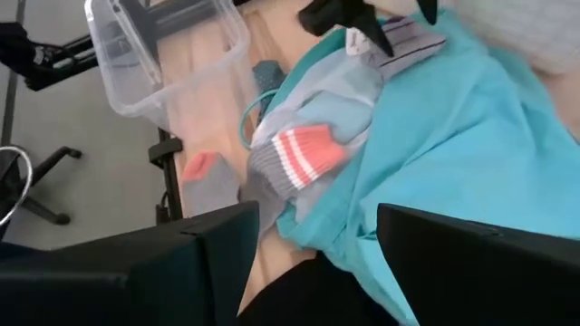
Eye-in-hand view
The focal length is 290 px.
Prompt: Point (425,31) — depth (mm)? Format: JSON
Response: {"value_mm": 344}

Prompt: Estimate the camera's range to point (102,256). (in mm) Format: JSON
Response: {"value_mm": 45}

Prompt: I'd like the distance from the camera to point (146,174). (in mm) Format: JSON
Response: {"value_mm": 1521}

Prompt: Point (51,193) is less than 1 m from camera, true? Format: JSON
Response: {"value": false}

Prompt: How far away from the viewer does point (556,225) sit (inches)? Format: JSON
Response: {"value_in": 10}

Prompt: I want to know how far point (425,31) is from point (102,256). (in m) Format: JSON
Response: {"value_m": 0.39}

